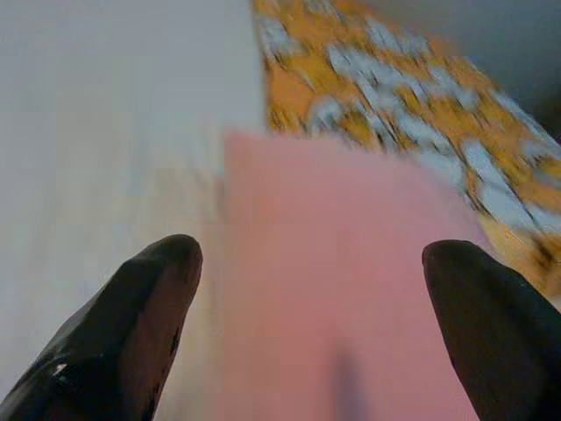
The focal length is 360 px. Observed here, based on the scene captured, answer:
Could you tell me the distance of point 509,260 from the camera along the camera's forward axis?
17.63 inches

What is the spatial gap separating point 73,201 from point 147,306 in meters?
0.308

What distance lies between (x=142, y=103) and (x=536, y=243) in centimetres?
55.5

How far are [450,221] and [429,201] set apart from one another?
0.022 meters

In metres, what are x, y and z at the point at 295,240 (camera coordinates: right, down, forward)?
(0.008, 0.019, 0.237)

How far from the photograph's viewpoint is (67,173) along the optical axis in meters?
0.343

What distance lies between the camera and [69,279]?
0.283 meters

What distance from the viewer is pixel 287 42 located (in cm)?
68.1

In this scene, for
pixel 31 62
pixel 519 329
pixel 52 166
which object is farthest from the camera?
pixel 31 62

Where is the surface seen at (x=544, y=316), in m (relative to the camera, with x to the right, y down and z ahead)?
(0.047, 0.019, 0.065)

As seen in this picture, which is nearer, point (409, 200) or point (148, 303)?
point (148, 303)

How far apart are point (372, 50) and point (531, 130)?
41.3 centimetres

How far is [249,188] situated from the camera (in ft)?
0.948

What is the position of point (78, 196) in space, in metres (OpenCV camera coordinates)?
(-0.189, -0.014, 0.331)

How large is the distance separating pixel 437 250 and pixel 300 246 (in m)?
0.141

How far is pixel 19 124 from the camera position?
0.361 m

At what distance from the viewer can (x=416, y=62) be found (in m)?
0.851

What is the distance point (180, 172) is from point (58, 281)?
161mm

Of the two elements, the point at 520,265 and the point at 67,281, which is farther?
the point at 520,265

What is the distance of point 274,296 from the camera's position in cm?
21.4

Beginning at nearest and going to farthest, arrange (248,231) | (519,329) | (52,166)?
(519,329), (248,231), (52,166)

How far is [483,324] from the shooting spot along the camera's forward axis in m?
0.075

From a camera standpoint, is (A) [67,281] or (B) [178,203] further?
(B) [178,203]
